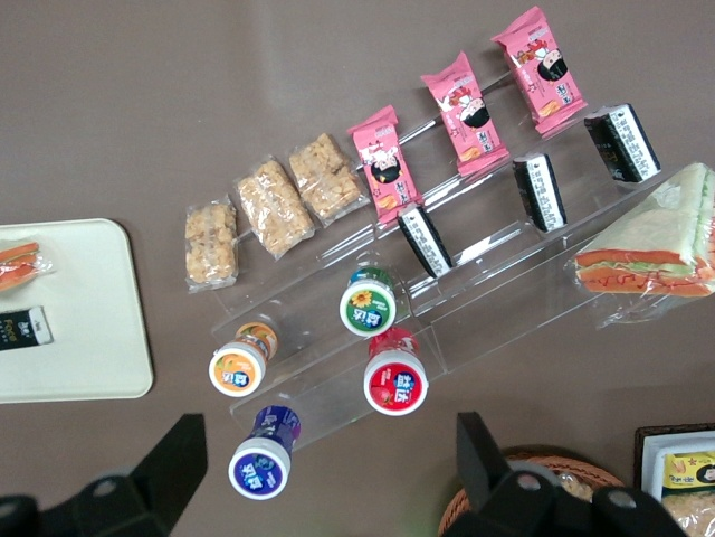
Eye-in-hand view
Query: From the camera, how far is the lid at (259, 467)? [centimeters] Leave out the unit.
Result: 38.9
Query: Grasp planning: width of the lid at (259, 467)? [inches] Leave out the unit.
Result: 2.1
